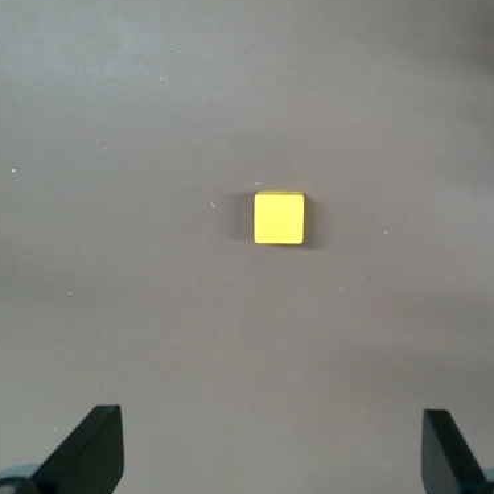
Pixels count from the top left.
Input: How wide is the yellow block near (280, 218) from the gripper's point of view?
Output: Around 2.0 inches across.
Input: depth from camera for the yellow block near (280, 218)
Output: Looks like 20.1 inches.
